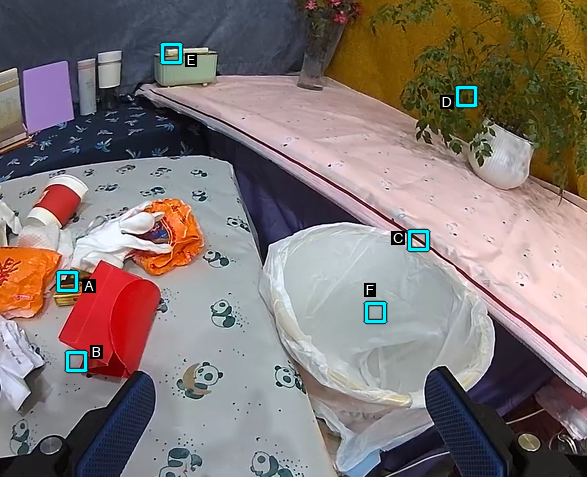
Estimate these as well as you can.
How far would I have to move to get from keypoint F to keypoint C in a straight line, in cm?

Around 13.3 cm

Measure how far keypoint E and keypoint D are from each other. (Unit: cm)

Around 82.0 cm

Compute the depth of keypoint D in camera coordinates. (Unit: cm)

Around 60.9 cm

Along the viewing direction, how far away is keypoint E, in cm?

Around 86.1 cm

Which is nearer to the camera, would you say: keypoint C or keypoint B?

Keypoint B

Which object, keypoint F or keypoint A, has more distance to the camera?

Keypoint F

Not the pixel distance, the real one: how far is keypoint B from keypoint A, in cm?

Around 9.1 cm

